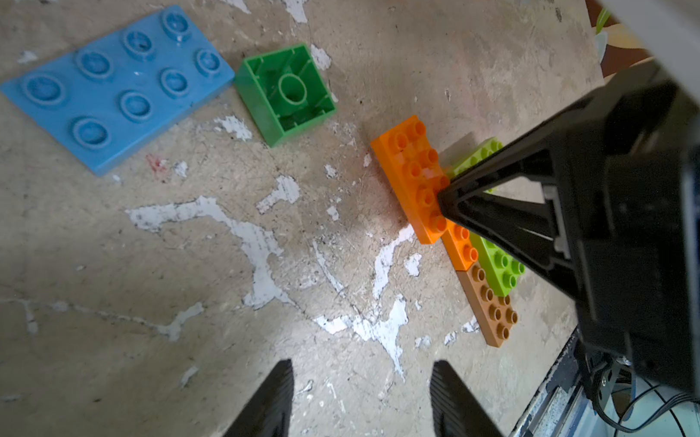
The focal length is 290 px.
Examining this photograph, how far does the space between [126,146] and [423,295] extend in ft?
0.547

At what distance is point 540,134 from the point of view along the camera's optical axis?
10.8 centimetres

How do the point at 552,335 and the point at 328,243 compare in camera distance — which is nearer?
the point at 328,243

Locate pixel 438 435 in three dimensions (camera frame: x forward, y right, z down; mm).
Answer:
(88, 27, 62)

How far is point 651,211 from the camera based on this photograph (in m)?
0.059

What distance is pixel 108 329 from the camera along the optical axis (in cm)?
10.6

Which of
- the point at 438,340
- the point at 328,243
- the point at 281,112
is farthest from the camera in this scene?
the point at 438,340

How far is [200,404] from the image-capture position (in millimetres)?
118

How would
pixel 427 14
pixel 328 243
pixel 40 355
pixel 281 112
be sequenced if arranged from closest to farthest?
pixel 40 355, pixel 281 112, pixel 328 243, pixel 427 14

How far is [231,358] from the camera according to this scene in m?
0.125

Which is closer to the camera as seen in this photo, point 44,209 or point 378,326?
point 44,209

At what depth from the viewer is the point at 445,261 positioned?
0.201 m

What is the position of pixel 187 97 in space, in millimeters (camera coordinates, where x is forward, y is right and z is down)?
(118, -64, -45)

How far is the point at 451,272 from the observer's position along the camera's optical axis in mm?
204

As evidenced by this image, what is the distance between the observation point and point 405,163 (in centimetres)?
15.9

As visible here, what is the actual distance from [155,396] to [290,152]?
108mm

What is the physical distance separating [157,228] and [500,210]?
0.157 metres

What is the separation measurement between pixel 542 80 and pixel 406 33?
0.718 ft

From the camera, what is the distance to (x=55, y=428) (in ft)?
0.320

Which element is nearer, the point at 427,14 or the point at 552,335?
the point at 427,14

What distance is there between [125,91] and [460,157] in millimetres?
203

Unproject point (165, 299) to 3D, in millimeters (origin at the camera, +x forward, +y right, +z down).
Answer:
(116, -70, 29)

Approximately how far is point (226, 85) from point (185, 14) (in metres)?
0.027
